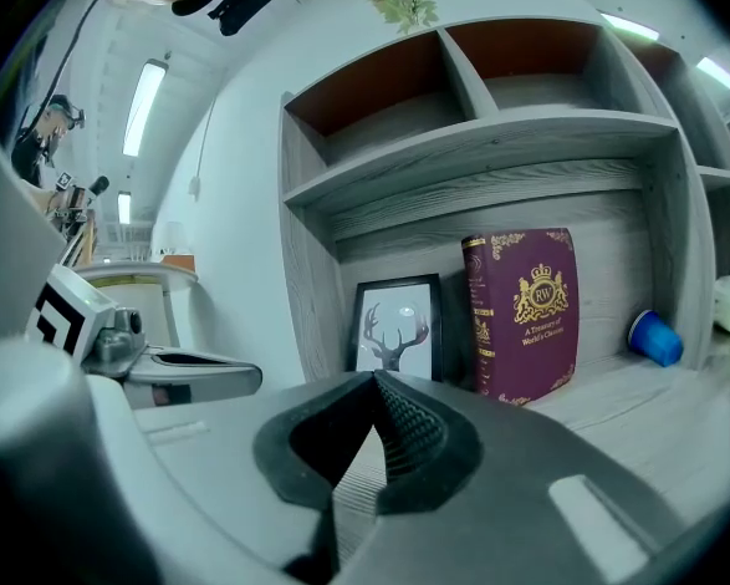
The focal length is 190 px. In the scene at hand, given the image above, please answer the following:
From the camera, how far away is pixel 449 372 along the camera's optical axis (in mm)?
301

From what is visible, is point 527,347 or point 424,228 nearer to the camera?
point 527,347

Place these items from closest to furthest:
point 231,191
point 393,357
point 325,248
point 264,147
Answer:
point 393,357 < point 325,248 < point 264,147 < point 231,191

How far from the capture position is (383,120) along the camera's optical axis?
0.967 feet

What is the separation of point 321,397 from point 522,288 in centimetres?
21.1

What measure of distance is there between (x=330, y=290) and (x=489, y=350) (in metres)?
0.275

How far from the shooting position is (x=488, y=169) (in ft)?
0.706

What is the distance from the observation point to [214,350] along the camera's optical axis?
830mm

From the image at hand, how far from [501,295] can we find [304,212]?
0.317 meters

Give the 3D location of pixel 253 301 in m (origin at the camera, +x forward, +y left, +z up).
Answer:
(0.574, 0.367, -0.033)

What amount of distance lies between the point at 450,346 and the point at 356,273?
0.730 feet

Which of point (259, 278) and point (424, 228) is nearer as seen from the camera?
point (424, 228)

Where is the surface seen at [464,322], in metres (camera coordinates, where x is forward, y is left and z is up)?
(0.283, -0.162, -0.051)

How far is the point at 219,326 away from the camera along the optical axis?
0.749 meters

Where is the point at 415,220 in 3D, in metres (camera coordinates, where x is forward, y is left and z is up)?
(0.295, -0.085, 0.120)

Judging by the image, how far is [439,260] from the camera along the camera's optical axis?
0.294 metres

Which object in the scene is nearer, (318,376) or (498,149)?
(498,149)

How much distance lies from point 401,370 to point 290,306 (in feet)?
0.623

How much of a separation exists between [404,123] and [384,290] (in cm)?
32.4

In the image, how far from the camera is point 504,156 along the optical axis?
0.176 m

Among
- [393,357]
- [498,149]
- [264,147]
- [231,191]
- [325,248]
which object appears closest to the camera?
[498,149]

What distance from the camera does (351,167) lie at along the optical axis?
8.03 inches

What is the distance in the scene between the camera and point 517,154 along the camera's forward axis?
0.168 meters
